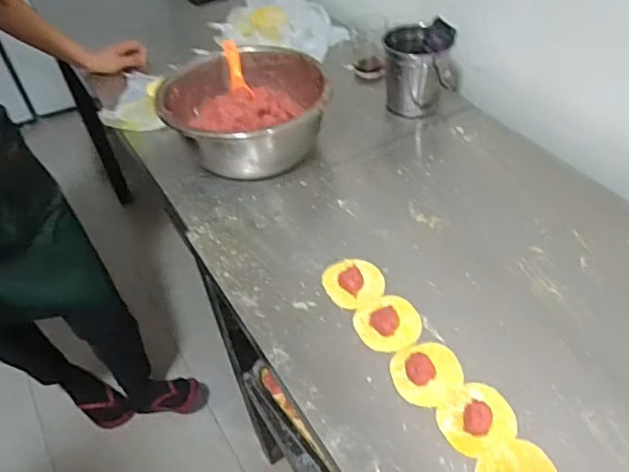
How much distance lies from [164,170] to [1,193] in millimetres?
270

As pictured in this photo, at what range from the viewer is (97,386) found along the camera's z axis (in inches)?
55.60

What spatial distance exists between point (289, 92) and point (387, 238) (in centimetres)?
37.3

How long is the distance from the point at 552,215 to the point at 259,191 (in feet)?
1.52

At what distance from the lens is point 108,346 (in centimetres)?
128.4

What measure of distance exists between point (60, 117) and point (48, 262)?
156.6cm

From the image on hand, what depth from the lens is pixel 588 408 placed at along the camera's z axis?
0.58 metres

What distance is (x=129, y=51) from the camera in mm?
1160

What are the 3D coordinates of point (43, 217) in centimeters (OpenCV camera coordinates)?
(-51.1, -3.6, 104.9)

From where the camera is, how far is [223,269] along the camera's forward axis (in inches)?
30.00

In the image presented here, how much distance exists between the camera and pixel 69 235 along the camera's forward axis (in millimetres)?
1098

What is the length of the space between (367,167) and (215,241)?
28.7 cm

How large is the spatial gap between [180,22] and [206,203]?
1642 millimetres

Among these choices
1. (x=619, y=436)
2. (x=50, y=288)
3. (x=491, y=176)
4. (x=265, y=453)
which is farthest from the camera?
(x=265, y=453)

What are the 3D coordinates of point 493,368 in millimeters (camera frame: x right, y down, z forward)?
(217, 160, 637)

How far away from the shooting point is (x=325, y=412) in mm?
608

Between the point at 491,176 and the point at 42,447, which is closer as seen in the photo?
the point at 491,176

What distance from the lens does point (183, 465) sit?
1.32 m

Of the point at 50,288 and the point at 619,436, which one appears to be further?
the point at 50,288

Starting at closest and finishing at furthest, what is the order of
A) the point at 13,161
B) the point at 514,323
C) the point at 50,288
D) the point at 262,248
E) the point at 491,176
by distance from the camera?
the point at 514,323 < the point at 262,248 < the point at 491,176 < the point at 13,161 < the point at 50,288

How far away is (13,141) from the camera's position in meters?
0.97

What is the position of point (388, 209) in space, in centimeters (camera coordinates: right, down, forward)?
(11.7, -4.2, 83.4)

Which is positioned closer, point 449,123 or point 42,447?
point 449,123
